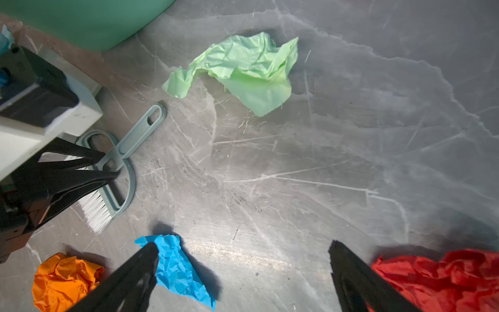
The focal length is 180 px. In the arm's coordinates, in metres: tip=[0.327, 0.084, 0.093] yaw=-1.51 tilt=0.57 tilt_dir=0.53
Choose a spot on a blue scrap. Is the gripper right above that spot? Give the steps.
Blue scrap: pixel (177, 276)
Going straight down, the gripper lands at: (264, 208)
Gap right in the image ≈ -0.092 m
Gap up in the image ≈ -0.073 m
Image right, in the arm's axes = (cos(yaw), sin(yaw)) = (cos(-1.51), sin(-1.51)) = (0.061, -0.998)
Image up, in the arm's axes = (-sin(yaw), cos(yaw)) = (0.998, 0.061)
Move = gap right * image right + gap up * image up = -0.092 * (0.061, -0.998) + (-0.073) * (0.998, 0.061) = (-0.078, 0.087) m
New position = tip + move = (0.327, 0.084) + (-0.078, 0.087) = (0.249, 0.171) m
Distance to move = sqrt((-0.078)^2 + 0.087^2) = 0.117 m
Lined up (within 0.02 m)? 0.117 >= 0.02, so no
